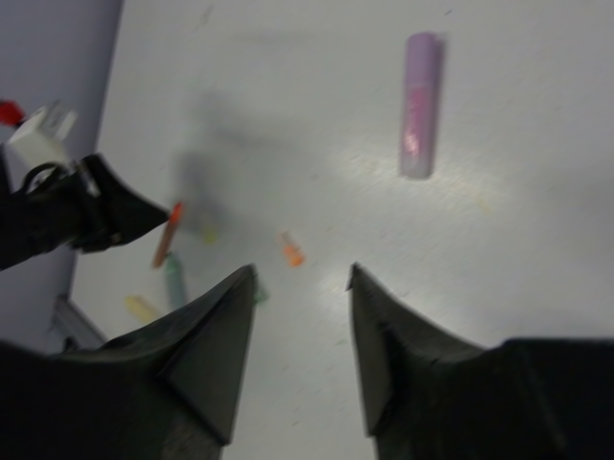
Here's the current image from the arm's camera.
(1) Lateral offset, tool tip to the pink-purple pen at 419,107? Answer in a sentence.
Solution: The TCP must translate sideways to align with the pink-purple pen at 419,107, by 0.089 m right.
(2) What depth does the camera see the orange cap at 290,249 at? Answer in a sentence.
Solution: The depth of the orange cap at 290,249 is 0.393 m.
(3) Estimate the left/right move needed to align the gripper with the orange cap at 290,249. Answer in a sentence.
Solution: Measured sideways from the fingers, the position of the orange cap at 290,249 is 0.021 m left.
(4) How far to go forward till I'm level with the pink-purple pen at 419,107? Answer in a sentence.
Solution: The pink-purple pen at 419,107 lies ahead of the gripper tips, along the gripper axis, by 0.192 m.
